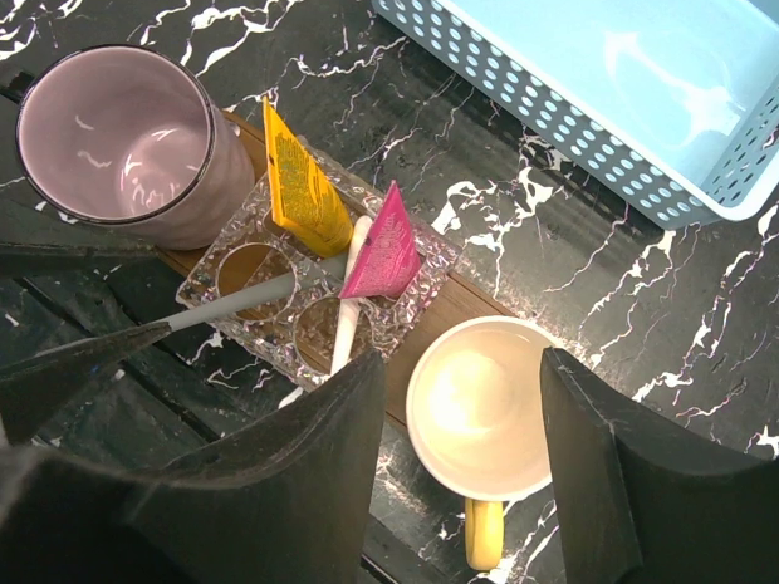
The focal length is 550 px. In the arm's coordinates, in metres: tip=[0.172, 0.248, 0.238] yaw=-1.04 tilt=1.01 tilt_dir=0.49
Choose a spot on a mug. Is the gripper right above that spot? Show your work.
Mug: at (485, 407)
Going straight down, the gripper lands at: (449, 360)
Error right in the picture ~ 0.016 m
Error up in the picture ~ -0.021 m
Picture right, in the arm's axes = (cos(yaw), sin(yaw)) = (cos(-1.04), sin(-1.04)) = (0.506, -0.862)
Picture up, in the arm's axes = (-sin(yaw), cos(yaw)) = (0.862, 0.506)
Move = error right * picture right + error up * picture up = 0.016 * (0.506, -0.862) + (-0.021) * (0.862, 0.506) = (-0.010, -0.024) m
Goal = tip + move = (0.172, 0.248) + (-0.010, -0.024) = (0.162, 0.224) m
Length of the move = sqrt((-0.010)**2 + (-0.024)**2) = 0.026 m
Lined up (within 0.02 m)? 0.026 >= 0.02, so no
